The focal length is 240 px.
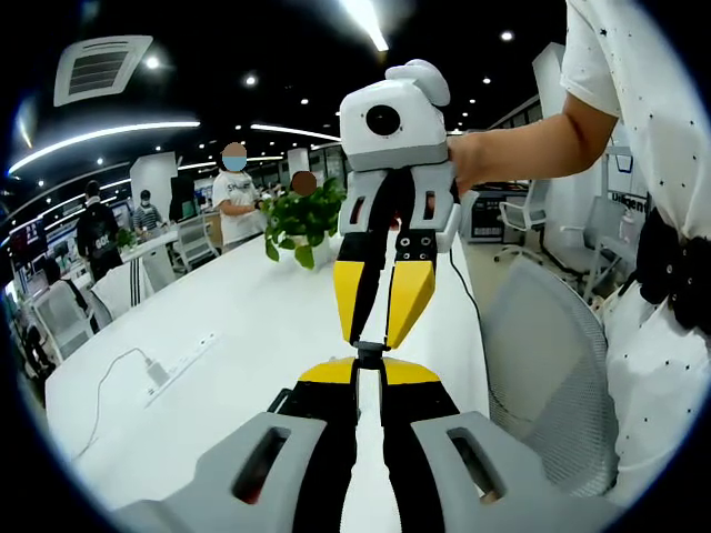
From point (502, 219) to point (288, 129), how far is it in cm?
531.4

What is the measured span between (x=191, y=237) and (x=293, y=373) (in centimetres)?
307.3

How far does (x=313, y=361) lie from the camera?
40.0 cm

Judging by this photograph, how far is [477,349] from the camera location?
375mm

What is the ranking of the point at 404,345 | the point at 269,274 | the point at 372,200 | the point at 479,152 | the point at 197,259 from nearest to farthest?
the point at 372,200 → the point at 479,152 → the point at 404,345 → the point at 269,274 → the point at 197,259

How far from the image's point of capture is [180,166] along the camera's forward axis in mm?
4598

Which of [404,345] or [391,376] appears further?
[404,345]

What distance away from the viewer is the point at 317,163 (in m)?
5.575

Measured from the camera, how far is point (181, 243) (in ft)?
7.744

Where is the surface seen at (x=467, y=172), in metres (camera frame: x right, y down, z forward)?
(0.095, -0.080, 0.191)

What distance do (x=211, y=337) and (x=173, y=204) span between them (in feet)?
12.385

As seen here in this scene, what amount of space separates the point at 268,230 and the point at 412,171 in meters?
0.702

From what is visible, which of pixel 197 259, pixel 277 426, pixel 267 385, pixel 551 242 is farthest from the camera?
pixel 197 259

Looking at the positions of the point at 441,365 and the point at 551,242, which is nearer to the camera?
the point at 441,365

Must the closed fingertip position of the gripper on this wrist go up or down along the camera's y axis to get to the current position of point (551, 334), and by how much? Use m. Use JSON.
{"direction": "down", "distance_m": 0.049}

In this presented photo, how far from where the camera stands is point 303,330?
49.6 cm

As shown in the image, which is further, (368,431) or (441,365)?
(441,365)

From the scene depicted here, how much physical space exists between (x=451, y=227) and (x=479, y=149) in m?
0.121

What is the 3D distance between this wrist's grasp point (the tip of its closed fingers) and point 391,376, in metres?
0.031

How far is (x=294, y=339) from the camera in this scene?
1.532 feet

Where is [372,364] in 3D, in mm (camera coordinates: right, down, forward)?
(5, 55, 115)

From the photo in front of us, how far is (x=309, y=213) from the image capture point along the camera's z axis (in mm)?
732

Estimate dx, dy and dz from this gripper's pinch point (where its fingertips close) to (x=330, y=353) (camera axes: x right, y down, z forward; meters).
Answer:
(-0.066, 0.121, 0.304)

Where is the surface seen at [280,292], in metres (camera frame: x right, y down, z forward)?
(-0.251, 0.101, 0.678)

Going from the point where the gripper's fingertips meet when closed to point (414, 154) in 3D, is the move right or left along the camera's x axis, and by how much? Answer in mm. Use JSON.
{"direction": "right", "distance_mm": 31}

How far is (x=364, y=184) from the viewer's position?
167 mm

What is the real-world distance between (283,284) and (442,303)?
48.5 centimetres
